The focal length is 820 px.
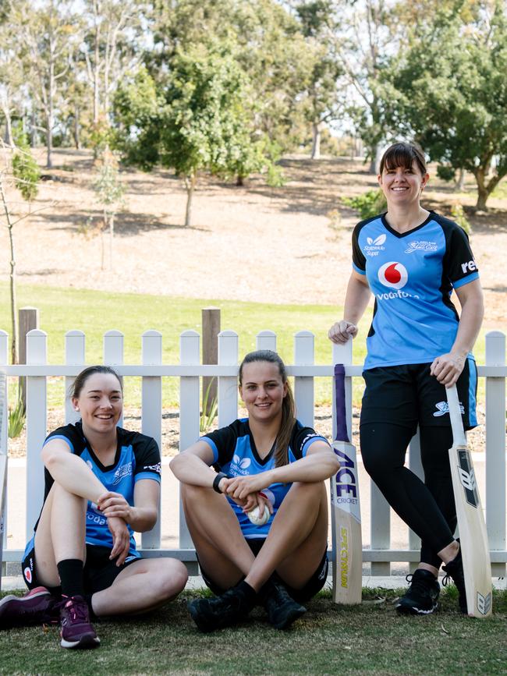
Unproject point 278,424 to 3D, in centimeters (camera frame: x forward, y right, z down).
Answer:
(363, 11, 38)

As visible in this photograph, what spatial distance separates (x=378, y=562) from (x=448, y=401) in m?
1.05

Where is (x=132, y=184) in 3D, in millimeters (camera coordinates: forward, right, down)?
(36625, -5413, -6858)

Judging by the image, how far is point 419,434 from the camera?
3951 millimetres

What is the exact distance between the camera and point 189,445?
4020mm

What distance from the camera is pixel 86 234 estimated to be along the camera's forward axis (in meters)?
23.0

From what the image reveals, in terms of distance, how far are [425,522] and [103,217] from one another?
26645 mm

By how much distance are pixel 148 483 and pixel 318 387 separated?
6.18 m

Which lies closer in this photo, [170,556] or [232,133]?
[170,556]

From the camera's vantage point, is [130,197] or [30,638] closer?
[30,638]

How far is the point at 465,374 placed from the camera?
3.58m

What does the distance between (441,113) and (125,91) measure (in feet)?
39.3

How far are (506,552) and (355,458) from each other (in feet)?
3.20

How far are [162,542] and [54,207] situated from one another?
1092 inches

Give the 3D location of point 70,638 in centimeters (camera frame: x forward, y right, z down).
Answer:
(303, -67, 111)

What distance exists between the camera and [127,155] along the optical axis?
95.8 ft

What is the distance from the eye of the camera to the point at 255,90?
43000mm

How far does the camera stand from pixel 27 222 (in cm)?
2852

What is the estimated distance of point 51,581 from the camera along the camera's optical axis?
3369 mm

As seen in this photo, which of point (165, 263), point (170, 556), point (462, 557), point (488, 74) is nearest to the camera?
point (462, 557)

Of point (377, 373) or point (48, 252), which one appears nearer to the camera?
point (377, 373)

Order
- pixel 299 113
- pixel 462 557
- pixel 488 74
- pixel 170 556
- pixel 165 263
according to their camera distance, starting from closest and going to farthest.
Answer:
pixel 462 557
pixel 170 556
pixel 165 263
pixel 488 74
pixel 299 113

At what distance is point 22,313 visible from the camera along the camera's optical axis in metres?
7.35
